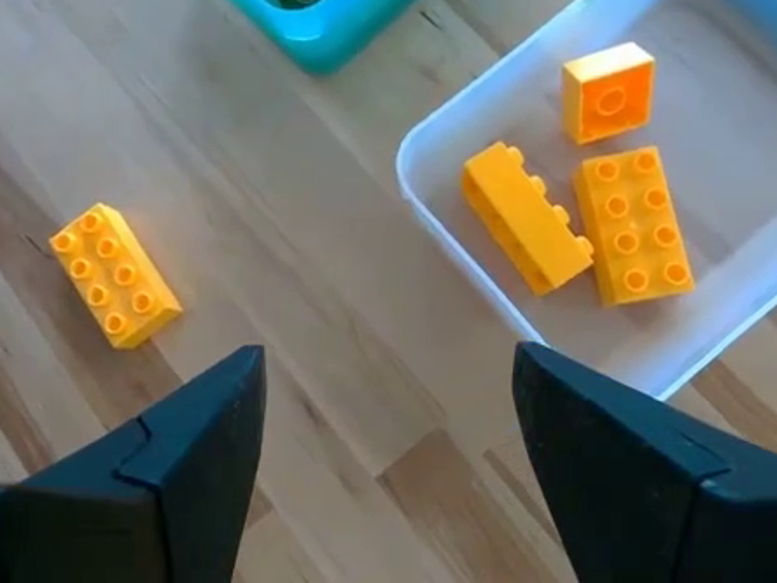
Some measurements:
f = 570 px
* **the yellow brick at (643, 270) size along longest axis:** 0.063 m.
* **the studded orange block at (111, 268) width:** 0.034 m.
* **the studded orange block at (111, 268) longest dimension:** 0.065 m.
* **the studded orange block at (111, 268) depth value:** 0.267 m.
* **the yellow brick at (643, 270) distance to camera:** 0.233 m.
